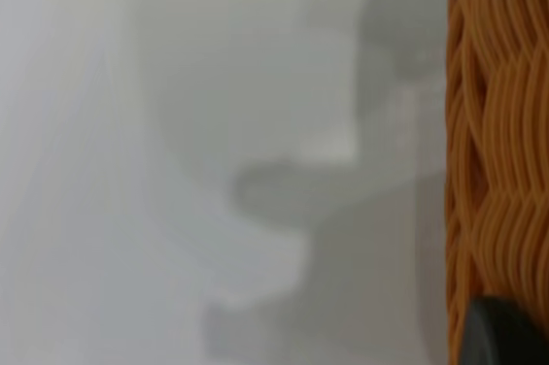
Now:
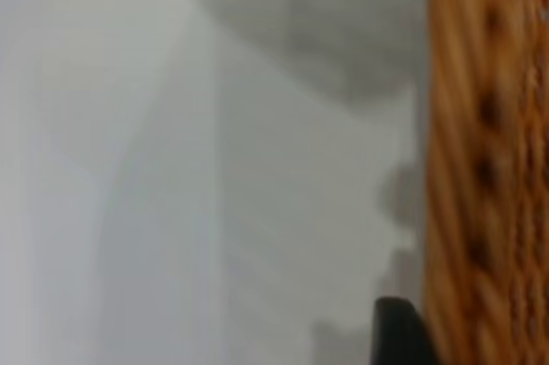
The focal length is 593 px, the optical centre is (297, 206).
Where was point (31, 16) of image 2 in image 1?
out of view
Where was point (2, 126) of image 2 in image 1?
out of view
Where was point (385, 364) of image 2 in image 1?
on the gripper
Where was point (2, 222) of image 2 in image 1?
out of view
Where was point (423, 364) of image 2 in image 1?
on the gripper
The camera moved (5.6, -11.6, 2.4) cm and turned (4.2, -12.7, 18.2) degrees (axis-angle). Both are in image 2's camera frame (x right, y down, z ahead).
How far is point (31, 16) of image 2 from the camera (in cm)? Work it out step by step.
In image 1: out of view, so can't triangulate
Depth ≈ 30.5 cm
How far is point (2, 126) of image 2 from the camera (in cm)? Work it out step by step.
In image 1: out of view, so can't triangulate
Depth ≈ 31.1 cm
